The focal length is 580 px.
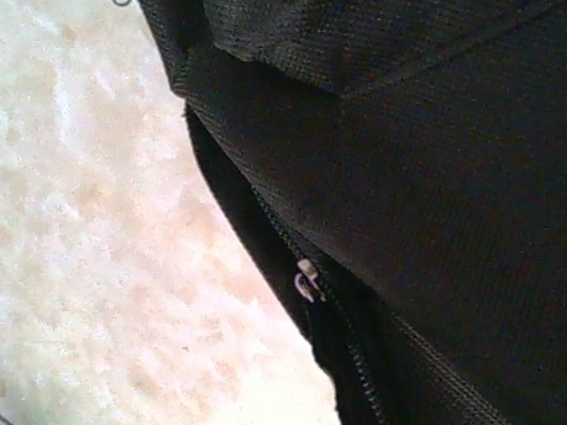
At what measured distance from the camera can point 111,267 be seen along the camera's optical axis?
1.091 feet

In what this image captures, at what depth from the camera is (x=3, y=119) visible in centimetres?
36.4

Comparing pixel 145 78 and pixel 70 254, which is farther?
pixel 70 254

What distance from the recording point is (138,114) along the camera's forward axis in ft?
0.995

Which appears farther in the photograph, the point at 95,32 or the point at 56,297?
the point at 56,297

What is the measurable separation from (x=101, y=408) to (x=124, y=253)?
0.108 m

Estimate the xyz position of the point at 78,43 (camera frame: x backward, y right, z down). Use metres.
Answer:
(-0.319, -0.106, -0.088)

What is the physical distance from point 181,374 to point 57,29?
19.6 cm

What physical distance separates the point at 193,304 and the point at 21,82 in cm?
16.5

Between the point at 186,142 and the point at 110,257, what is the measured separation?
89mm

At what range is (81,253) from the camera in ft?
1.134

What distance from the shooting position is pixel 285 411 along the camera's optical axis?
28.1cm

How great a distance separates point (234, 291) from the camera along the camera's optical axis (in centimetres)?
28.6

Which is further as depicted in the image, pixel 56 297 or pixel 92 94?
pixel 56 297

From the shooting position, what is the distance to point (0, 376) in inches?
16.32

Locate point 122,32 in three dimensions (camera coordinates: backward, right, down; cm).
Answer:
(-30.1, -7.9, -8.8)

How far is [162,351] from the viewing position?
1.055 ft

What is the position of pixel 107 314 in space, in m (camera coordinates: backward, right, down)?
(-0.342, -0.101, 0.060)

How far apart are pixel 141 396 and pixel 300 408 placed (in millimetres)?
111

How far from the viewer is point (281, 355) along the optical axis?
0.276 m
